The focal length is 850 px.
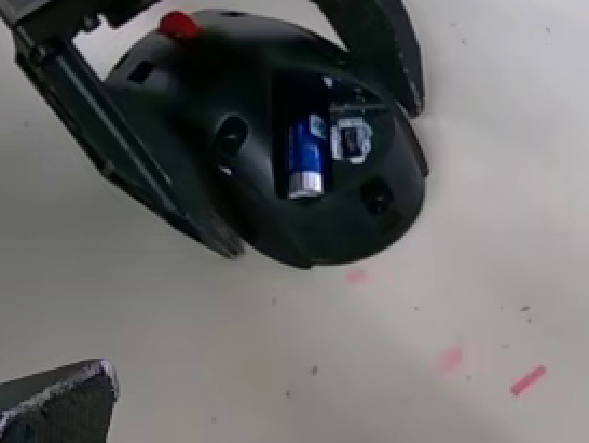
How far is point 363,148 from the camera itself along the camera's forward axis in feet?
0.774

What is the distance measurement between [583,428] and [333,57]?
0.127 metres

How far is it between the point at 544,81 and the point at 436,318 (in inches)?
3.80

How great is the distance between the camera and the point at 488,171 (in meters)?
0.250

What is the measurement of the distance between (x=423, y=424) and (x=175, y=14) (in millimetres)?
144

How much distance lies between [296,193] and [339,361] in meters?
0.047

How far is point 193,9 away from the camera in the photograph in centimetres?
30.8

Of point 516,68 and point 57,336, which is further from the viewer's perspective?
point 516,68

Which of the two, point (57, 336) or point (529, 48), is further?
point (529, 48)

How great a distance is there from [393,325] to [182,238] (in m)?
0.066

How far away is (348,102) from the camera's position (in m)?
0.243

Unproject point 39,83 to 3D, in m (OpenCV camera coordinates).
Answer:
(-0.067, -0.035, 0.229)

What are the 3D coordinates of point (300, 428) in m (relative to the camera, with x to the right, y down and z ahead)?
(0.001, 0.050, 0.202)

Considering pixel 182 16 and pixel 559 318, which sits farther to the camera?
pixel 182 16

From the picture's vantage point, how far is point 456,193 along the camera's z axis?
0.245 meters

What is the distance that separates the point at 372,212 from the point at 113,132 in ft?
0.236

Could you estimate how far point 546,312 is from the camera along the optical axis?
21.7 centimetres

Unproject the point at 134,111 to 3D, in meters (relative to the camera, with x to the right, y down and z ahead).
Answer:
(-0.043, -0.029, 0.235)

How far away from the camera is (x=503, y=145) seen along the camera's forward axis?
0.255m

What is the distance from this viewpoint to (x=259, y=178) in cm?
23.1

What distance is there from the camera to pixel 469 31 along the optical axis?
28.9 centimetres
